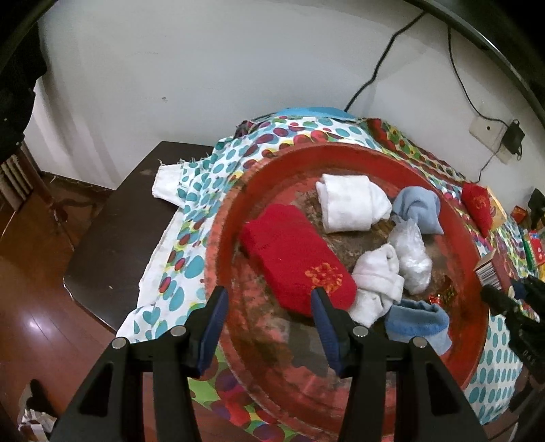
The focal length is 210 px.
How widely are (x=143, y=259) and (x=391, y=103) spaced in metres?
0.564

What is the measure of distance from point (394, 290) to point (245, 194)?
6.10 inches

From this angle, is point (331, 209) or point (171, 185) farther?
point (171, 185)

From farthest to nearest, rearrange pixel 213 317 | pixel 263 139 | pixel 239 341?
1. pixel 263 139
2. pixel 239 341
3. pixel 213 317

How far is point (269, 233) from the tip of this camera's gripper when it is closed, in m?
0.044

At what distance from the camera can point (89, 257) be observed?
12.38 inches

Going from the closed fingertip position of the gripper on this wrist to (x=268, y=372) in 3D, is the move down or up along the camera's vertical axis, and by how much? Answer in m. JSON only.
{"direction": "down", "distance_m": 0.070}

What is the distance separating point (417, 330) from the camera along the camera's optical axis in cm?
10.8

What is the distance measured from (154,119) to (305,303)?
63.6 centimetres

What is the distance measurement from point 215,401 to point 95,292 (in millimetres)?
326

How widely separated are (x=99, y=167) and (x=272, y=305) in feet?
3.594

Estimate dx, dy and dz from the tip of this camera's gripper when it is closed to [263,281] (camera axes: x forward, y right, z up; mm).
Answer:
(46, -4, -5)

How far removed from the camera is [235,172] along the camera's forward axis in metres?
0.252

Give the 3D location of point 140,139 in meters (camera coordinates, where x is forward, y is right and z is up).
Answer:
(0.557, -0.434, 0.324)

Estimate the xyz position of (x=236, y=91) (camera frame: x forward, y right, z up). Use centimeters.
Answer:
(38.1, -7.2, 31.8)

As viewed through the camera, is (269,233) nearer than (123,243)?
Yes

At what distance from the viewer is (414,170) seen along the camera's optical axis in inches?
9.31

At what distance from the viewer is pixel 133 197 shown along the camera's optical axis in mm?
406

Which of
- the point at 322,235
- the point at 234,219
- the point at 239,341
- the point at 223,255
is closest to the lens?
the point at 239,341

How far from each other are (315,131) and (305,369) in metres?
0.302

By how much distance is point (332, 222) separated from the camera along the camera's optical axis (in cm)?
19.4

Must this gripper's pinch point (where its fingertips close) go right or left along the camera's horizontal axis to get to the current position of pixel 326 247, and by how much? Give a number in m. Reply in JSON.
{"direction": "right", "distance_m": 0.045}

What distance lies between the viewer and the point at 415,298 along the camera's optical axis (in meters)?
0.175

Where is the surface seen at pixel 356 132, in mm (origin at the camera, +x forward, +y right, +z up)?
(297, 146, 170)

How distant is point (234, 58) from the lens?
314 mm

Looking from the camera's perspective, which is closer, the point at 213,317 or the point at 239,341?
the point at 213,317

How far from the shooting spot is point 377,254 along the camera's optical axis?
0.519 ft
